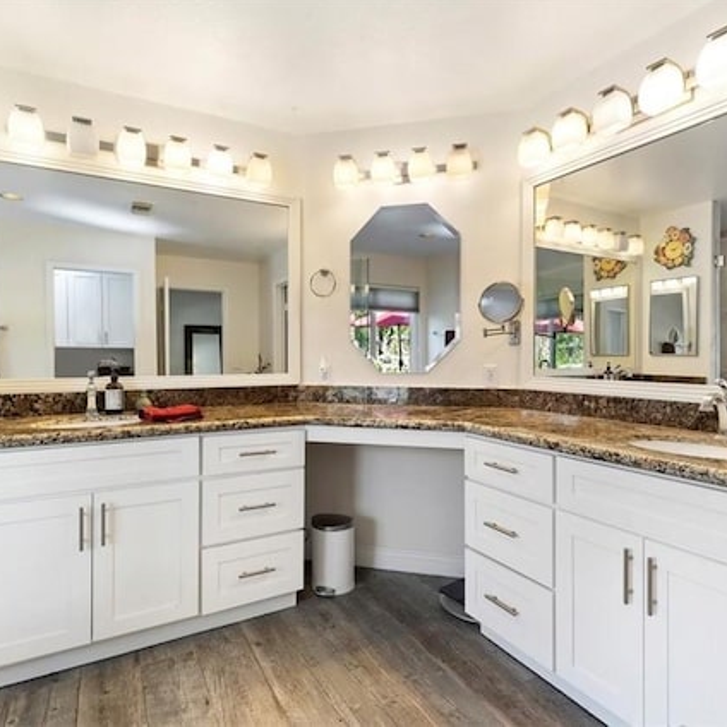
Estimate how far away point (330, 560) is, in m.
2.477
